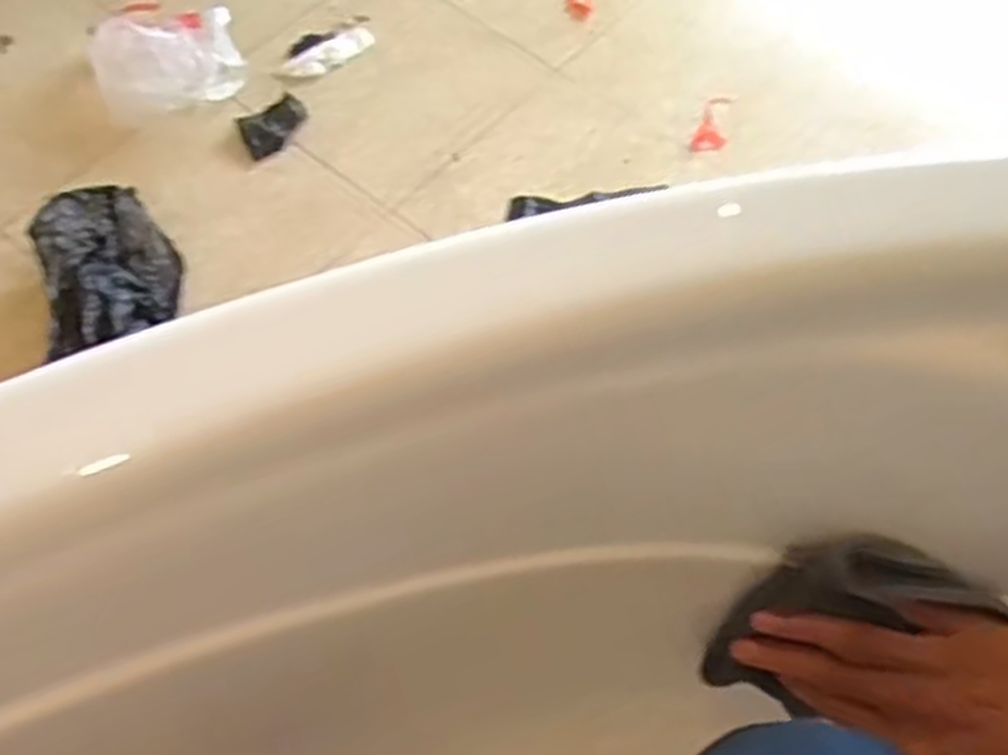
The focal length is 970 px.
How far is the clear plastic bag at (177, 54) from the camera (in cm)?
114.0
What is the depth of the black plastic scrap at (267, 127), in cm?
112.1
